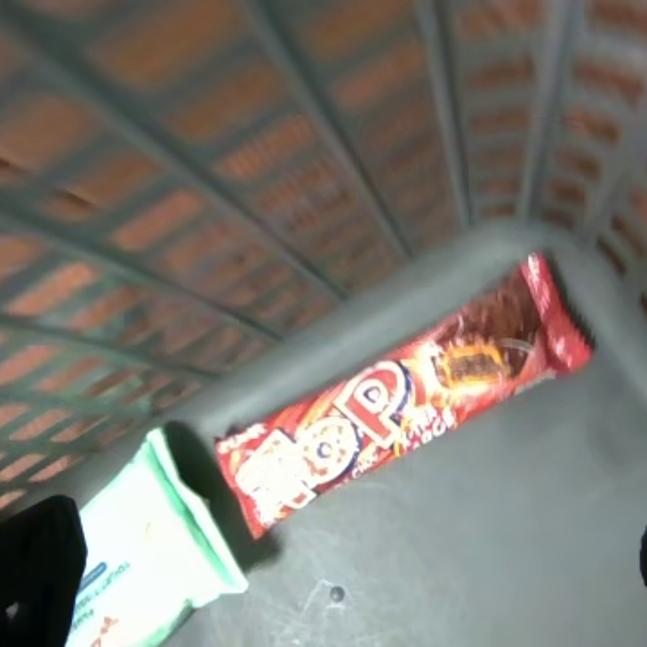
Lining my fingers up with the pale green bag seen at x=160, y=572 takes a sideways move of 89 millimeters to the left.
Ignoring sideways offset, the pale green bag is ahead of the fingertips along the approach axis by 115 millimeters.
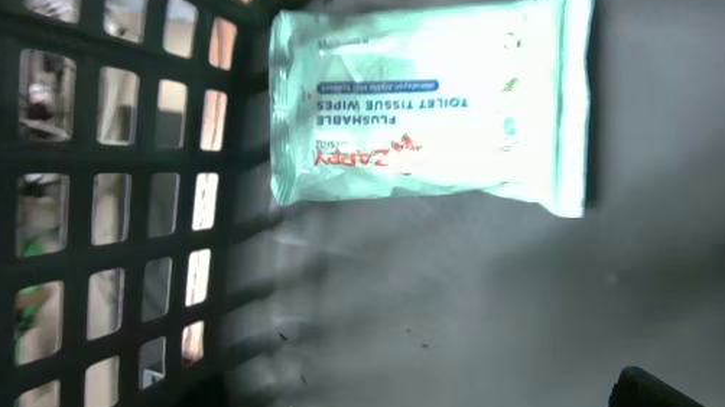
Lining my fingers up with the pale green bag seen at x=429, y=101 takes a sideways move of 6 millimeters to the right.
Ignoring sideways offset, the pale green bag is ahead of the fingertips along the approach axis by 112 millimeters.
